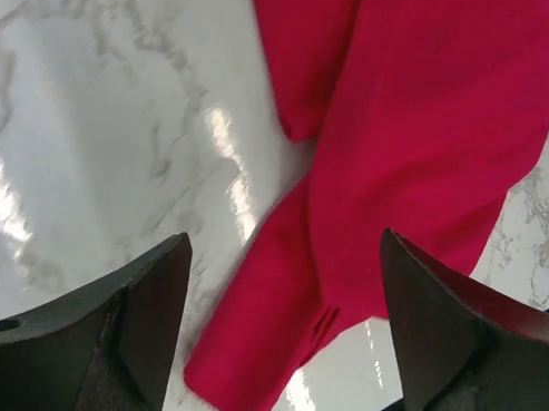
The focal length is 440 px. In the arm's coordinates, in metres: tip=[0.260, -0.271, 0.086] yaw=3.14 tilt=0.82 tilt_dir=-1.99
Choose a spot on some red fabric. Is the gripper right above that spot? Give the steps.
Red fabric: at (431, 43)
Going straight down, the gripper lands at: (224, 208)
Gap right in the picture ≈ 0.088 m
Gap up in the picture ≈ 0.078 m
Picture right, in the arm's axes = (cos(yaw), sin(yaw)) = (cos(3.14), sin(3.14)) = (-1.000, 0.002)
Picture up, in the arm's axes = (-sin(yaw), cos(yaw)) = (-0.002, -1.000)
Move = gap right × picture right + gap up × picture up = 0.088 × (-1.000, 0.002) + 0.078 × (-0.002, -1.000) = (-0.088, -0.078) m
Target = tip + move = (0.260, -0.271) + (-0.088, -0.078) = (0.172, -0.349) m
Distance to move = √((-0.088)² + (-0.078)²) = 0.118 m
Lined up (within 0.02 m)? 0.118 ≥ 0.02, so no
